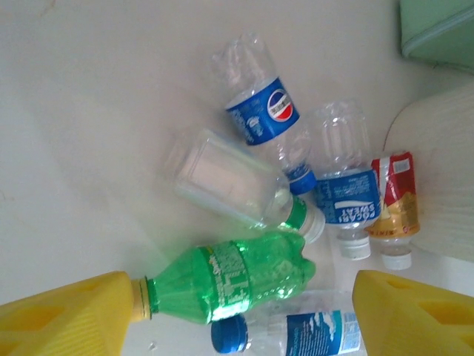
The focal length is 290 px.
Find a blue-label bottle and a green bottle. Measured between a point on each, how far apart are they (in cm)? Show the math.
Blue-label bottle: at (344, 185), depth ≈ 27.8 cm
Green bottle: at (229, 278), depth ≈ 22.2 cm
Difference across the image ≈ 12.9 cm
Depth difference = 27.8 − 22.2 = 5.6 cm
Straight-line distance = √(difference across the image² + depth difference²) = √(12.9² + 5.6²) = 14.1 cm
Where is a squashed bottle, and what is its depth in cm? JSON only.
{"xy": [229, 182], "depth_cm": 22.9}
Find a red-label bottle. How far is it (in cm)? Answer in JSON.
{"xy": [392, 200], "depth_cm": 30.7}
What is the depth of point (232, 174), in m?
0.230
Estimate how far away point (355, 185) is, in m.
0.277
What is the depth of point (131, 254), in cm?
24.9
